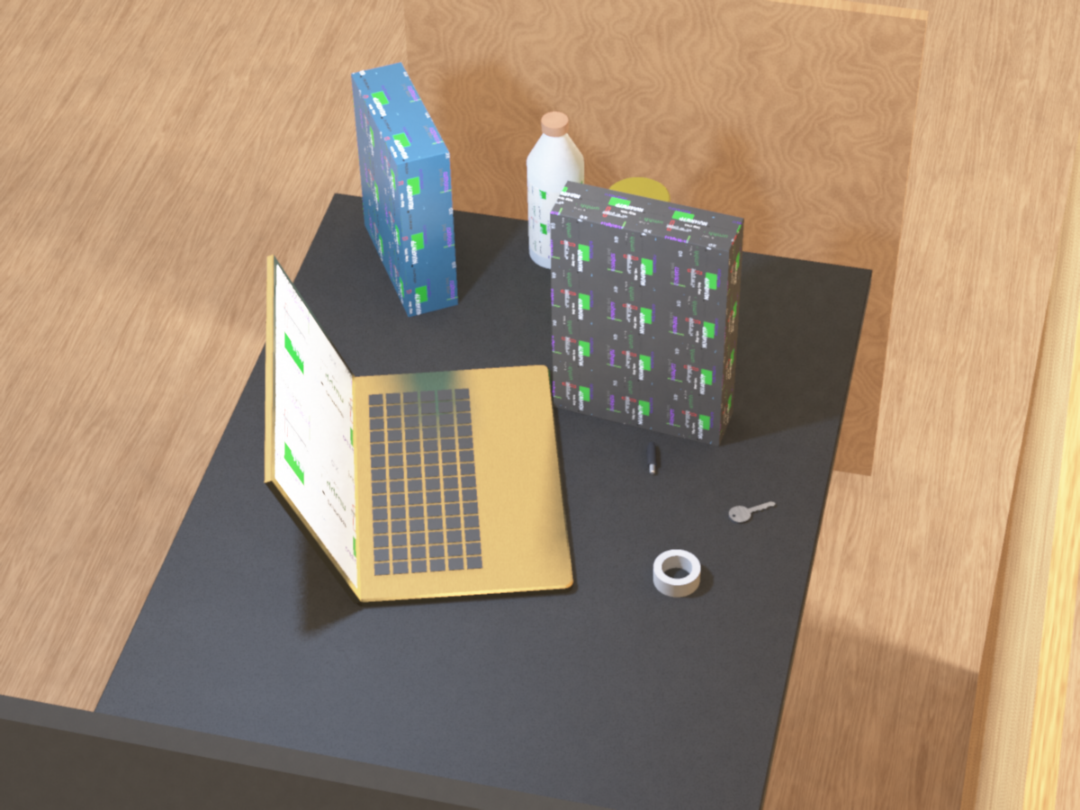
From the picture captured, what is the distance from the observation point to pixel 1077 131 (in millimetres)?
4040

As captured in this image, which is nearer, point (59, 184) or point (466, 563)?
point (466, 563)

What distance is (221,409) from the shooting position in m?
3.596

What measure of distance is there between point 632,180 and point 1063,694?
1.185 metres

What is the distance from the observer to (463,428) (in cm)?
253.7

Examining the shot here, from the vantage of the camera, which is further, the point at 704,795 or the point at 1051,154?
the point at 1051,154

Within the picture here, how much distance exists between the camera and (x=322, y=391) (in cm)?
247.0

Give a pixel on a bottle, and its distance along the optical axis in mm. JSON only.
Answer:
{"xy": [549, 180], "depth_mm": 2643}

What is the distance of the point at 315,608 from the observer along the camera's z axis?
2378mm

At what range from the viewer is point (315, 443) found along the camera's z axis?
2.392 meters

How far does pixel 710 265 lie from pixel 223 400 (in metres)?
1.429

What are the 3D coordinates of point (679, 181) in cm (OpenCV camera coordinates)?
(18.8, -30.3, 316.4)

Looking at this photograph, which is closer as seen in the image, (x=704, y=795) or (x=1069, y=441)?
(x=1069, y=441)

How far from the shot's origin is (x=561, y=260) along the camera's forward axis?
2418 millimetres

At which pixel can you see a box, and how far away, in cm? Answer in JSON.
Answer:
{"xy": [405, 188], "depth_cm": 255.0}

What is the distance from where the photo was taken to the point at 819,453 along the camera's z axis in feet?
8.268

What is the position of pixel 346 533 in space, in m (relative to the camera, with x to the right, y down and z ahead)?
(-0.198, 0.131, 2.395)

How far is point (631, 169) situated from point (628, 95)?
124 mm

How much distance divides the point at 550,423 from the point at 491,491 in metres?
0.118
